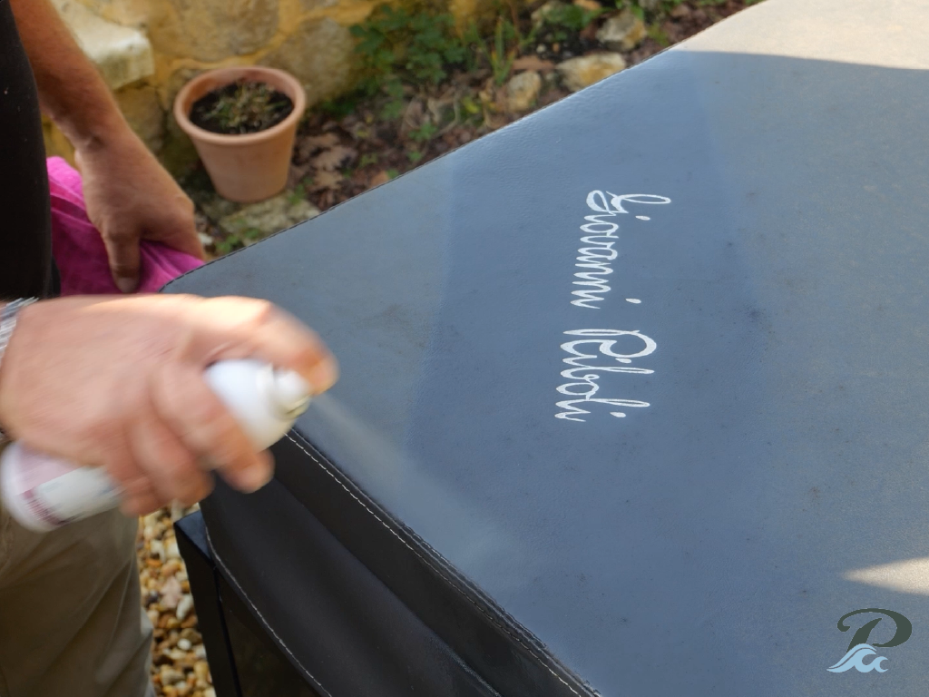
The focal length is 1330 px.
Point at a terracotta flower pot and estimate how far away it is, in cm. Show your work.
Position in the image: (245, 151)
Edges: (226, 68), (260, 200)
Span in pixels = sqrt((260 - 226)^2 + (200 - 68)^2) = 136 px
True span: about 22.0 cm
Depth = focal length * true span / span in pixels = 1330 * 22.0 / 136 = 215.1 cm
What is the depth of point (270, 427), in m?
0.843
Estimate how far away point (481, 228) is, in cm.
113.0
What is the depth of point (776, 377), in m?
1.019
